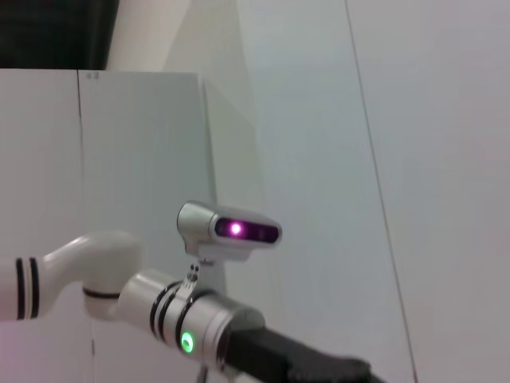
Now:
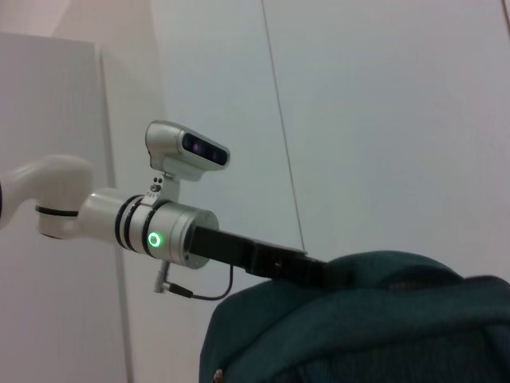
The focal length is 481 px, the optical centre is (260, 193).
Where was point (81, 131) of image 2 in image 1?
[185, 161]
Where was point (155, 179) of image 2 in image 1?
[192, 267]
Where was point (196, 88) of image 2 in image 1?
[285, 119]
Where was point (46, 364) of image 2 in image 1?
out of view
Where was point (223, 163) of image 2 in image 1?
[273, 240]
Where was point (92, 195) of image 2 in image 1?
[137, 276]
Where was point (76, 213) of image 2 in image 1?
[118, 296]
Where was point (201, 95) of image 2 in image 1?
[290, 126]
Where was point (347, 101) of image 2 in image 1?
[449, 138]
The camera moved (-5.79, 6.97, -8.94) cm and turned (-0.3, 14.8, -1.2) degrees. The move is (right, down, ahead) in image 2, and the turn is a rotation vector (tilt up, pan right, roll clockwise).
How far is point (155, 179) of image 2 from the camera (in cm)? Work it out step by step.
In image 1: (192, 267)
Lens distortion: small
Without the rotation = (192, 267) rotated by (0.3, -14.8, 1.2) degrees = (56, 267)
Shift in x = 56 - 155 = -99 px
Pixels from centre = 56 - 260 = -204 px
Depth = (focal length * move right - pixels from centre * move ahead) / shift = (481 * (-5.79) - (-204) * (-8.94)) / (-99) = (-2784.99 - 1823.76) / (-99) = -4608.75 / (-99) = 46.6 cm
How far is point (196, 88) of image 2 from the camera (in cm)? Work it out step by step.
In image 1: (285, 119)
Lens distortion: small
Without the rotation = (285, 119) rotated by (0.3, -14.8, 1.2) degrees = (161, 114)
Shift in x = 161 - 196 = -35 px
Pixels from centre = 161 - 260 = -99 px
Depth = (focal length * move right - pixels from centre * move ahead) / shift = (481 * (-5.79) - (-99) * (-8.94)) / (-35) = (-2784.99 - 885.06) / (-35) = -3670.05 / (-35) = 104.9 cm
